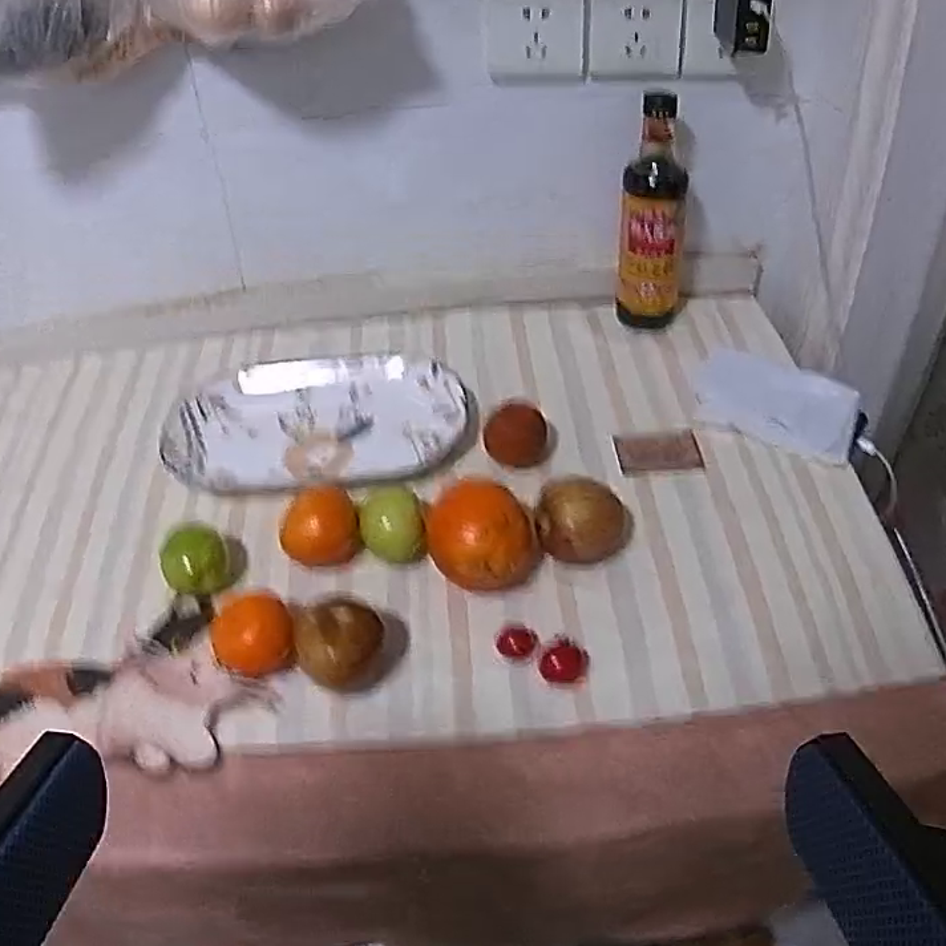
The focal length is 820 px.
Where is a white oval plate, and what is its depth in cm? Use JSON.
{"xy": [306, 420], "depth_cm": 75.4}
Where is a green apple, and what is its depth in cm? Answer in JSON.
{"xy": [395, 521], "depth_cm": 63.2}
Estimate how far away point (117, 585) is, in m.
0.651
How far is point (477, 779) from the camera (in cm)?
52.9
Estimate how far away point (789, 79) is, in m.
0.687
